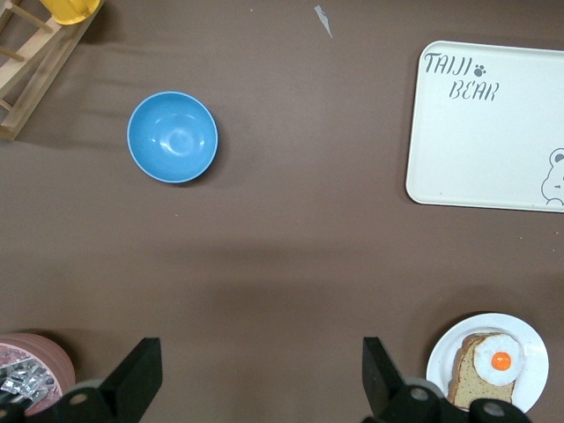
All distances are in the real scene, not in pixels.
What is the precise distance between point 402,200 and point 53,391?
2.203ft

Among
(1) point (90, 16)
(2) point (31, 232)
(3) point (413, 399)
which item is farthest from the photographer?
(2) point (31, 232)

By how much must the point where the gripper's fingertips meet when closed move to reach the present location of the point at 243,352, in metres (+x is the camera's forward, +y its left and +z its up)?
(0.449, 0.064, -0.184)

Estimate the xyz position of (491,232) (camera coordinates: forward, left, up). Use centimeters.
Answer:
(60.0, -36.6, -3.0)

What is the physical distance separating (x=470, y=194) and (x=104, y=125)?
0.627 metres

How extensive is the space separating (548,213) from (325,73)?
0.464 meters

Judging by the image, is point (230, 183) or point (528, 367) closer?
point (230, 183)

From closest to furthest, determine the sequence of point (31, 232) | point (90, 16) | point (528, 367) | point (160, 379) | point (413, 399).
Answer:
point (413, 399), point (160, 379), point (90, 16), point (31, 232), point (528, 367)

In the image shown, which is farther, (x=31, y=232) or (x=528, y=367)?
(x=528, y=367)

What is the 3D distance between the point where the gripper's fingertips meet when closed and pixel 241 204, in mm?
427

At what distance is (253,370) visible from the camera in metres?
0.619

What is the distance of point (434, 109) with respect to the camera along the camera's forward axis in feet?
1.864

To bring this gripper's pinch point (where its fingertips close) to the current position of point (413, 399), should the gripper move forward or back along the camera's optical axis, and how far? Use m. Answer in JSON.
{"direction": "back", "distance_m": 0.063}

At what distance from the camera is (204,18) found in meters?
0.538

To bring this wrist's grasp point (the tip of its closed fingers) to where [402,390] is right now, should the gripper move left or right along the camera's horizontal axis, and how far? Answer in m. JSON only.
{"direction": "right", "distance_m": 0.047}

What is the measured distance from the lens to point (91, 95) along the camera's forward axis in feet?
1.795

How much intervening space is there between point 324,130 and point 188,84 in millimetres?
235

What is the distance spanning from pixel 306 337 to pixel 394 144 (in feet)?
1.215

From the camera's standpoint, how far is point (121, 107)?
551 millimetres

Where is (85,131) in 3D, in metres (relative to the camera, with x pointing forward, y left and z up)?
(0.554, 0.326, 0.137)

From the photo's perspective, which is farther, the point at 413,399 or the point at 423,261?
the point at 423,261

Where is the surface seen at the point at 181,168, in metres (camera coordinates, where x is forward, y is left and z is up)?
(0.552, 0.168, 0.076)

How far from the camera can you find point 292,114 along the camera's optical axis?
1.845 feet

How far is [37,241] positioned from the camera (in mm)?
575

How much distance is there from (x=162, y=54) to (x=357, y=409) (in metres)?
0.711

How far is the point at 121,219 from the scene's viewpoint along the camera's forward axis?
22.64 inches

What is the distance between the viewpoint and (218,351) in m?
0.612
